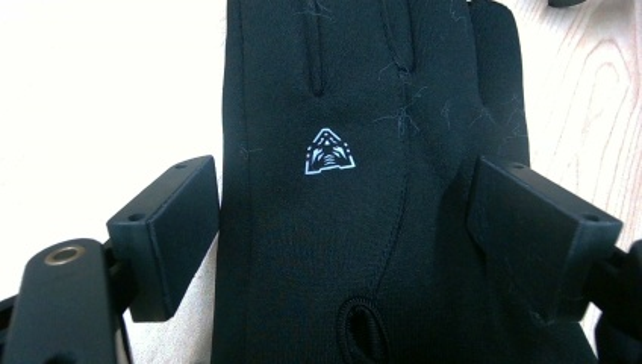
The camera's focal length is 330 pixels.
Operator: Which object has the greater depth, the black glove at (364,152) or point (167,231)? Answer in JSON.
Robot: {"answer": "black glove at (364,152)"}
